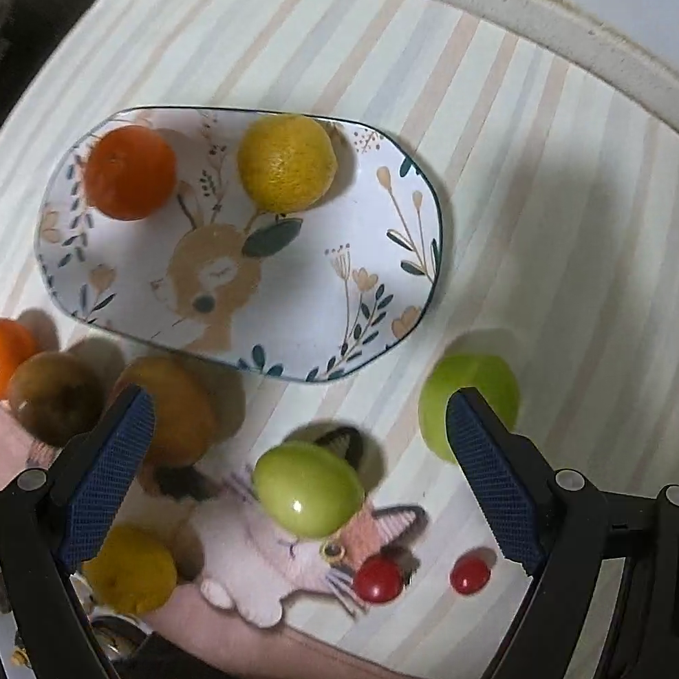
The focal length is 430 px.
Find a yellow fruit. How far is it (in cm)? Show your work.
Pixel: (284, 159)
Opposite edges: (238, 164), (336, 164)
Size in the image = 336 - 238 = 98 px
Real size ≈ 5.5 cm
Distance = focal length × real size / size in the image = 430 × 5.5 / 98 = 24.1 cm
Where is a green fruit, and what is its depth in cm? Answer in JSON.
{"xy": [307, 488], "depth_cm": 20.0}
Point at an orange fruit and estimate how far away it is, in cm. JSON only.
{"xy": [131, 165], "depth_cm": 24.1}
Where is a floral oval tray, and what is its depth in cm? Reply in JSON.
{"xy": [307, 296], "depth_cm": 25.8}
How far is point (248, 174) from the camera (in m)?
0.233
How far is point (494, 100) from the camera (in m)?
0.269
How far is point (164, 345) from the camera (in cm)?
24.4
